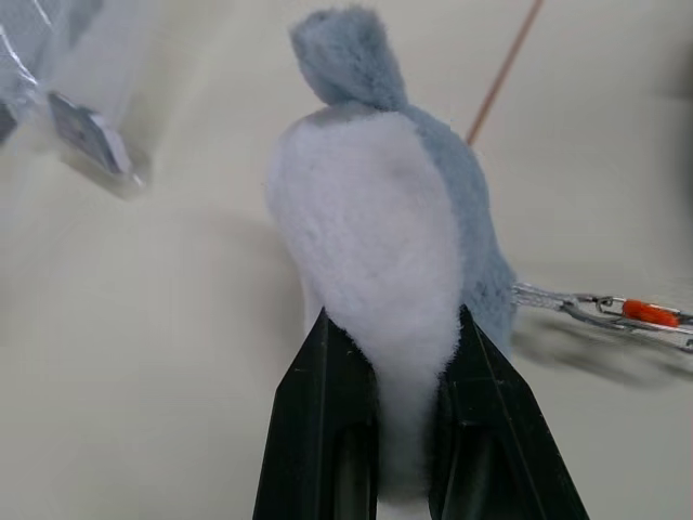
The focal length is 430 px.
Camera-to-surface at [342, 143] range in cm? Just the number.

7.3

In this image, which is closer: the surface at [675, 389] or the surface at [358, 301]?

surface at [358, 301]

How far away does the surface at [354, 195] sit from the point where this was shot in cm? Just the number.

7.0

